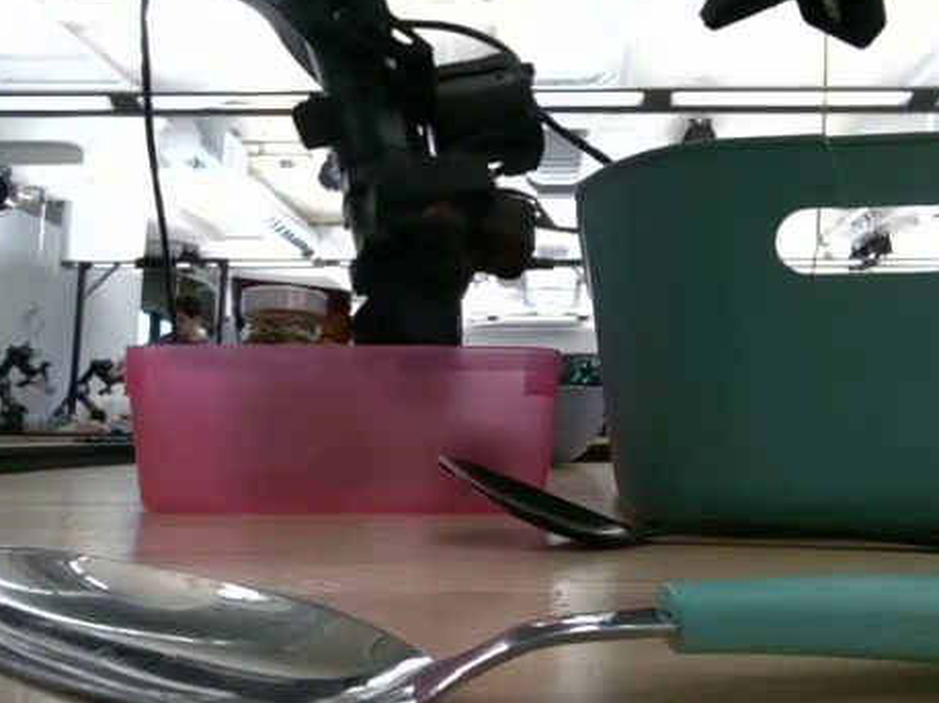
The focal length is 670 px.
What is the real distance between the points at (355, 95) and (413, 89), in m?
0.039
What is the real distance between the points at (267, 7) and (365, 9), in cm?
6.4
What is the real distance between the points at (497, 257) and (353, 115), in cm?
12.1
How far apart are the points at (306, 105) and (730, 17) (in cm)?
26.8
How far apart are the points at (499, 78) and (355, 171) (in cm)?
10.9
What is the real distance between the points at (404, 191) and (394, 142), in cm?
10.9
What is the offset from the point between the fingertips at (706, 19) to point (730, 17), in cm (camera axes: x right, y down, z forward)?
1.4, 0.1, -0.4
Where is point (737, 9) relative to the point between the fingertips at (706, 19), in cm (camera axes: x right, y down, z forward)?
1.7, -0.2, -0.8
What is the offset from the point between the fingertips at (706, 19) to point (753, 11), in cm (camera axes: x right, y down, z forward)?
2.8, -0.3, -0.5
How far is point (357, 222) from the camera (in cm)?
39.0
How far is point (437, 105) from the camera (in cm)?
42.0
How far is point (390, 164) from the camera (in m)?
0.311
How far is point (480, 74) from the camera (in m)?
0.422
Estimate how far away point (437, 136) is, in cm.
42.3
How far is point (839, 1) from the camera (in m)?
0.446
